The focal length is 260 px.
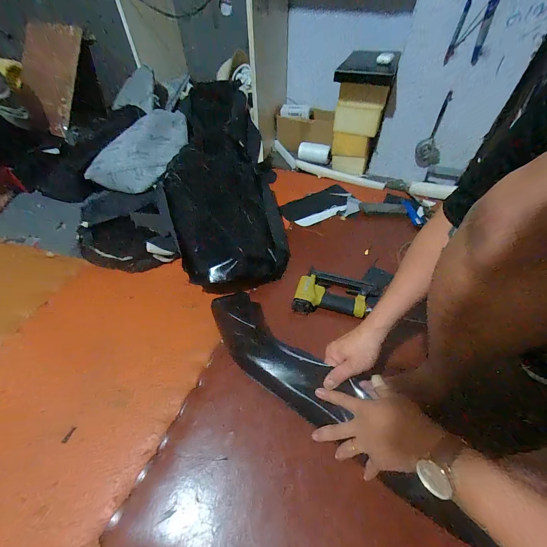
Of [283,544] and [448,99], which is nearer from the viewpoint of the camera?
[283,544]

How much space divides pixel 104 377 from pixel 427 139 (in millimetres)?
1178

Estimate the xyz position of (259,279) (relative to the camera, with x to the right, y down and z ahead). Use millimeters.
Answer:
(-38, 16, 685)

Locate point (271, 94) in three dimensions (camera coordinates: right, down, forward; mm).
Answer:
(-10, -814, 1175)

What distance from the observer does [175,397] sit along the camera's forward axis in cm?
50.6

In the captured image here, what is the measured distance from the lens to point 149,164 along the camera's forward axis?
0.871m

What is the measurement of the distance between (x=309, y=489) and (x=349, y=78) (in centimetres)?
102.4

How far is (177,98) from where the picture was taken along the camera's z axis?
956mm

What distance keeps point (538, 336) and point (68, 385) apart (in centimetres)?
75.6

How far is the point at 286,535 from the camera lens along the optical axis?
14.59 inches

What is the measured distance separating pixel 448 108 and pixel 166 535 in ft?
4.176

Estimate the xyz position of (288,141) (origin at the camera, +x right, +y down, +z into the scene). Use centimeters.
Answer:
(6.5, -56.5, 110.6)

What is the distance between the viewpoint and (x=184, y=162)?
32.61 inches

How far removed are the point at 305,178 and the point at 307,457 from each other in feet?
2.927

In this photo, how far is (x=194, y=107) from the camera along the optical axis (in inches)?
38.96

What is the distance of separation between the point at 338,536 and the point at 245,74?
1319 millimetres

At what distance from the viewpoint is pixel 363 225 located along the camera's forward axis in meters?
0.841

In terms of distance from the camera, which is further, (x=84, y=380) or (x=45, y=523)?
(x=84, y=380)

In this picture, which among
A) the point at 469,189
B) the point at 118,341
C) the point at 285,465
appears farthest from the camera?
the point at 469,189

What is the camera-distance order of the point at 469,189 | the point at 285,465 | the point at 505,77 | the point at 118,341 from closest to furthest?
1. the point at 285,465
2. the point at 118,341
3. the point at 505,77
4. the point at 469,189

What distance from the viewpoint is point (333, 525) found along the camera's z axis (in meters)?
0.379

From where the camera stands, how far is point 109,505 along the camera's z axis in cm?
40.3
